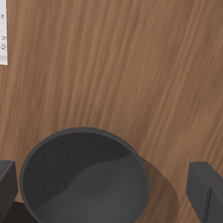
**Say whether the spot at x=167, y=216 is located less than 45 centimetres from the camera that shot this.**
Yes

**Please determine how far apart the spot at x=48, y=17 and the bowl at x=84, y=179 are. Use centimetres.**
14.6 centimetres

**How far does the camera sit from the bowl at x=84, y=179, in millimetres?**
239 millimetres

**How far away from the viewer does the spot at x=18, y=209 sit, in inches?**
24.6 inches

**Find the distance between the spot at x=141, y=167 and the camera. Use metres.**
0.202 metres

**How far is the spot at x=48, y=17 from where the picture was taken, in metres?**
0.196 metres

